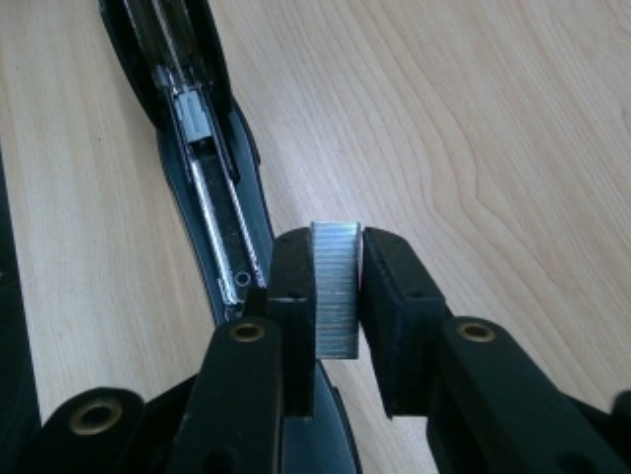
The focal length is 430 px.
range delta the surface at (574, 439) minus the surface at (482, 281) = -0.18 m
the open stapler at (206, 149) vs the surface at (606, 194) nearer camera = the open stapler at (206, 149)
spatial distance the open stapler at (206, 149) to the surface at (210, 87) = 0.04 m
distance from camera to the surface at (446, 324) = 0.07 m
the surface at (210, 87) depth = 0.22 m
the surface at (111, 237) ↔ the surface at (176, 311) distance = 0.06 m
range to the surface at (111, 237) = 0.23 m
